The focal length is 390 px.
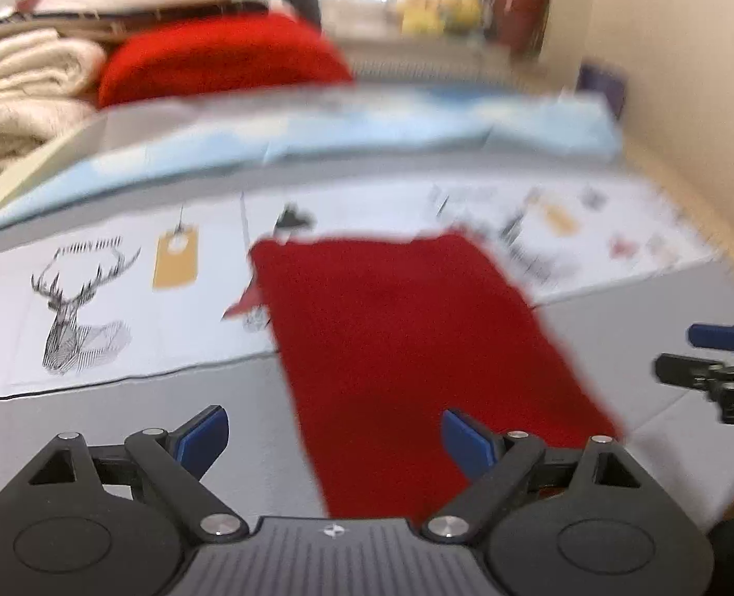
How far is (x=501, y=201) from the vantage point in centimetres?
62.9

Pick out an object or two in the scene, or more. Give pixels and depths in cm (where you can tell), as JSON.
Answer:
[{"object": "red knitted garment", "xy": [415, 349]}, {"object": "bed sheet", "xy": [87, 302], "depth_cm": 38.7}, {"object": "pale blue cover", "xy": [348, 131], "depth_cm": 73.5}]

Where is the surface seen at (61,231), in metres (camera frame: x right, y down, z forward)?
(-0.491, -0.118, 0.481)

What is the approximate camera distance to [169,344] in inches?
14.24

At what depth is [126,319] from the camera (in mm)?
377

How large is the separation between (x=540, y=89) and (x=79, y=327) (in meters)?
1.700

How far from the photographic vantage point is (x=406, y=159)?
2.298ft

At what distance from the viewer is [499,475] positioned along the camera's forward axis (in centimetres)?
7.7

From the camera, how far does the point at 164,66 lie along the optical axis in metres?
0.587

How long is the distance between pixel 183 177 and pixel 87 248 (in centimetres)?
21.9

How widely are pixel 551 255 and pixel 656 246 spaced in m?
0.327

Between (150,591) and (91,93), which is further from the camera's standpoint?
(91,93)

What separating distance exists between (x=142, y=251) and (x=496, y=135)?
747 millimetres

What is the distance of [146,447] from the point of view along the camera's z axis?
0.080 m

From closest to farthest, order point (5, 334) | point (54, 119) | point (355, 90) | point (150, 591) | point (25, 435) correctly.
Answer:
point (150, 591)
point (25, 435)
point (5, 334)
point (54, 119)
point (355, 90)

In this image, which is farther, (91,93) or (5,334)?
(91,93)

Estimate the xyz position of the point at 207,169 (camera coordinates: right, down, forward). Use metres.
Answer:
(-0.279, -0.231, 0.623)

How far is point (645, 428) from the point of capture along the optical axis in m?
0.338
